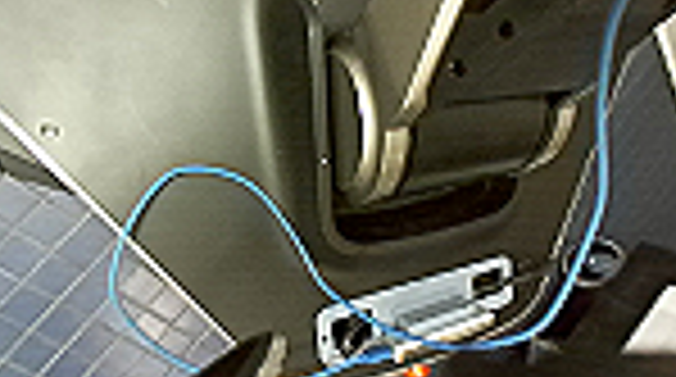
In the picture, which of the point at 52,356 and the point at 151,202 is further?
the point at 52,356

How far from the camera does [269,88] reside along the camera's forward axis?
0.305 metres

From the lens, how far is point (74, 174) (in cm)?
26.2

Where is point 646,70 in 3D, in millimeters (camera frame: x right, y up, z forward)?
(784, 300, 1053)

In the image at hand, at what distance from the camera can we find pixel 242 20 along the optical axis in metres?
0.299

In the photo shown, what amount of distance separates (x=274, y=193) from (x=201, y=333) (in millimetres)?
448

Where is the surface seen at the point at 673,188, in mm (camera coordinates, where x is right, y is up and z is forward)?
(983, 0, 1213)

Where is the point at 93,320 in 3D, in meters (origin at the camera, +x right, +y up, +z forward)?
(-0.357, -0.192, 0.577)

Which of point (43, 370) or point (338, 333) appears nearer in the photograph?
point (338, 333)

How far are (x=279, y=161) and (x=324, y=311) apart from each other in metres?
0.134

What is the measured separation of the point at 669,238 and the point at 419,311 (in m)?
1.283

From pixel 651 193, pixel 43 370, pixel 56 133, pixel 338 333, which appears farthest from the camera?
pixel 651 193

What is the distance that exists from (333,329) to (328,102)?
193 mm

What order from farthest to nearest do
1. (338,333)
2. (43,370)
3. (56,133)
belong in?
(43,370) → (338,333) → (56,133)

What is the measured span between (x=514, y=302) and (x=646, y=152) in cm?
96.9

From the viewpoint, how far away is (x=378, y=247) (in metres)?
0.334

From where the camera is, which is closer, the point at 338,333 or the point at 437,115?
the point at 437,115

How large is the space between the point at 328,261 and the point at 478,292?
173mm

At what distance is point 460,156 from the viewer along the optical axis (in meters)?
0.286

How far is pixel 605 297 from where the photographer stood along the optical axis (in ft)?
2.803

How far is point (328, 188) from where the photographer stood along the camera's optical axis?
0.307 metres

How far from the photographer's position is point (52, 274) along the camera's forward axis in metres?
0.545

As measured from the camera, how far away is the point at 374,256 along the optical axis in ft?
1.175
